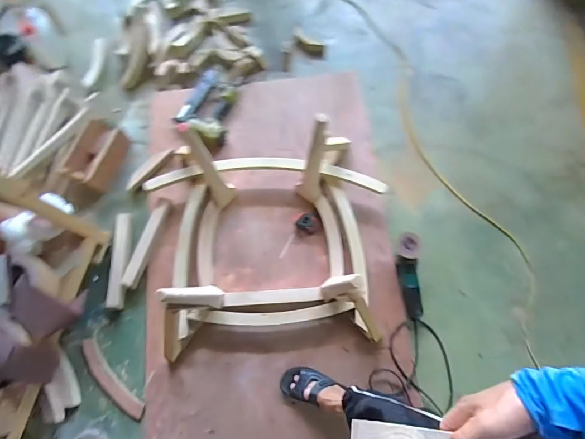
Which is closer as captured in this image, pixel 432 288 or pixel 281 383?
pixel 281 383

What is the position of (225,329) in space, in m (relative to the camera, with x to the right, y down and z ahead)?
(-0.236, 0.390, 1.290)

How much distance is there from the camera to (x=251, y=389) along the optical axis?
1.25m

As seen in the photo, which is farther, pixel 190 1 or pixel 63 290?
pixel 190 1

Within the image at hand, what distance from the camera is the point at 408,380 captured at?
48.48 inches

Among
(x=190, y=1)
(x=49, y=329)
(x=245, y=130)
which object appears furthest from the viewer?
(x=190, y=1)

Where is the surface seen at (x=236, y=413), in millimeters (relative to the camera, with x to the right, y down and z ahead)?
(-188, 656, 1234)

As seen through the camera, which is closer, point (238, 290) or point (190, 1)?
point (238, 290)

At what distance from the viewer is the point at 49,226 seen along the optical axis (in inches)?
45.12

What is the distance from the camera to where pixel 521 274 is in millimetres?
1346

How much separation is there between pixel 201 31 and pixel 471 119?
126.7 cm

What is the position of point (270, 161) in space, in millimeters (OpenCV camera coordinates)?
(-83, -218, 1368)

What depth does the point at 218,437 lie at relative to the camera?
122.7 cm

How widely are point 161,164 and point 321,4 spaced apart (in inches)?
43.93

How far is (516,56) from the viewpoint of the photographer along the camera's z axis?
5.329 ft

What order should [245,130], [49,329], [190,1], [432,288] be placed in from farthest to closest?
[190,1]
[245,130]
[432,288]
[49,329]

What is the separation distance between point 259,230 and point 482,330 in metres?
0.88

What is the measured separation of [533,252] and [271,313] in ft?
3.36

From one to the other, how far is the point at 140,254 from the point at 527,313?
4.694ft

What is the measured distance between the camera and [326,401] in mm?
1142

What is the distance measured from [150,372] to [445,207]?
49.11 inches

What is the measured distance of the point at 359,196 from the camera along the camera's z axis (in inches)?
54.37

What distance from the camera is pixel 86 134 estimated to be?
1.50 metres
